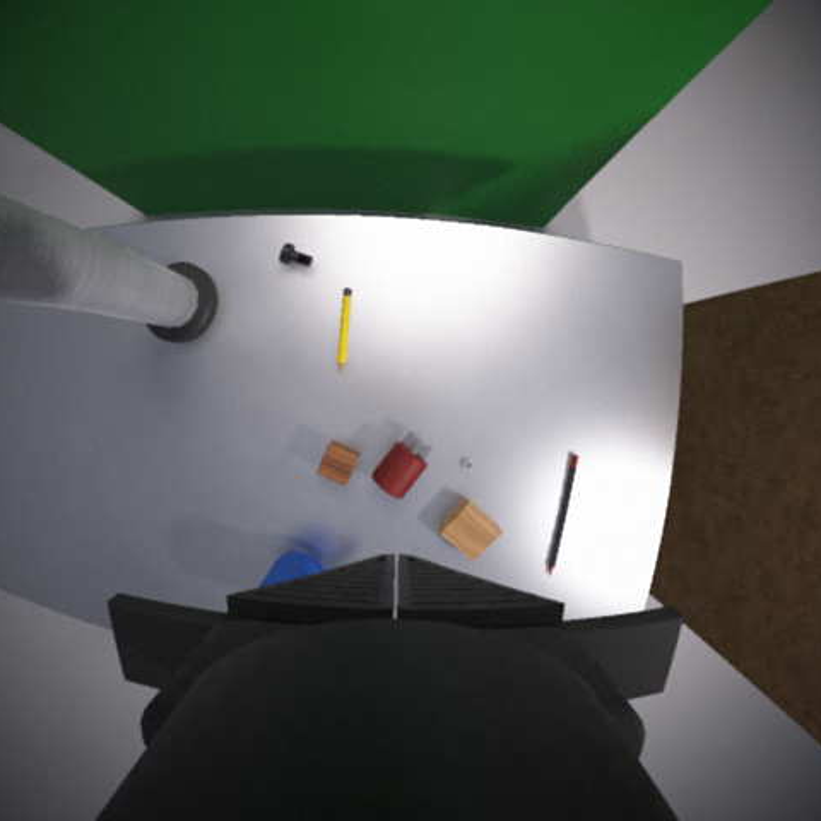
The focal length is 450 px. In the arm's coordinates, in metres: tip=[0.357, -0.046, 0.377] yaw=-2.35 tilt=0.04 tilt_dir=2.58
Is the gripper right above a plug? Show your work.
Plug: pixel (401, 467)
Spot straight below the gripper: (396, 437)
Offset right in the picture ~ 0.006 m
Offset up in the picture ~ -0.024 m
Picture right, in the arm's axes = (cos(yaw), sin(yaw)) = (cos(-2.35), sin(-2.35)) = (-0.703, -0.711)
Picture up, in the arm's axes = (-sin(yaw), cos(yaw)) = (0.711, -0.703)
Move = offset right * picture right + offset up * picture up = 0.006 * (-0.703, -0.711) + (-0.024) * (0.711, -0.703) = (-0.021, 0.013) m
New position = tip + move = (0.357, -0.046) + (-0.021, 0.013) = (0.336, -0.033) m
Length of the move = sqrt((-0.021)**2 + 0.013**2) = 0.025 m
Lined up (within 0.02 m)? 0.025 >= 0.02, so no
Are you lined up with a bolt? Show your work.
Bolt: pixel (295, 255)
Spot straight below the gripper: (396, 437)
Offset right in the picture ~ -0.111 m
Offset up in the picture ~ 0.187 m
Picture right, in the arm's axes = (cos(yaw), sin(yaw)) = (cos(-2.35), sin(-2.35)) = (-0.703, -0.711)
Picture up, in the arm's axes = (-sin(yaw), cos(yaw)) = (0.711, -0.703)
Move = offset right * picture right + offset up * picture up = -0.111 * (-0.703, -0.711) + 0.187 * (0.711, -0.703) = (0.211, -0.053) m
New position = tip + move = (0.357, -0.046) + (0.211, -0.053) = (0.568, -0.099) m
Length of the move = sqrt(0.211**2 + (-0.053)**2) = 0.218 m
Lined up (within 0.02 m)? 0.218 >= 0.02, so no
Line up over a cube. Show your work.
Cube: pixel (339, 462)
Spot straight below the gripper: (396, 437)
Offset right in the picture ~ -0.055 m
Offset up in the picture ~ -0.022 m
Picture right, in the arm's axes = (cos(yaw), sin(yaw)) = (cos(-2.35), sin(-2.35)) = (-0.703, -0.711)
Picture up, in the arm's axes = (-sin(yaw), cos(yaw)) = (0.711, -0.703)
Move = offset right * picture right + offset up * picture up = -0.055 * (-0.703, -0.711) + (-0.022) * (0.711, -0.703) = (0.023, 0.055) m
New position = tip + move = (0.357, -0.046) + (0.023, 0.055) = (0.380, 0.009) m
Length of the move = sqrt(0.023**2 + 0.055**2) = 0.060 m
Lined up before the move (within 0.02 m)? 0.060 >= 0.02, so no
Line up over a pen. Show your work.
Pen: pixel (344, 329)
Spot straight below the gripper: (396, 437)
Offset right in the picture ~ -0.056 m
Offset up in the picture ~ 0.111 m
Picture right, in the arm's axes = (cos(yaw), sin(yaw)) = (cos(-2.35), sin(-2.35)) = (-0.703, -0.711)
Picture up, in the arm's axes = (-sin(yaw), cos(yaw)) = (0.711, -0.703)
Move = offset right * picture right + offset up * picture up = -0.056 * (-0.703, -0.711) + 0.111 * (0.711, -0.703) = (0.118, -0.038) m
New position = tip + move = (0.357, -0.046) + (0.118, -0.038) = (0.475, -0.084) m
Length of the move = sqrt(0.118**2 + (-0.038)**2) = 0.124 m
Lined up before the move (within 0.02 m)? 0.124 >= 0.02, so no
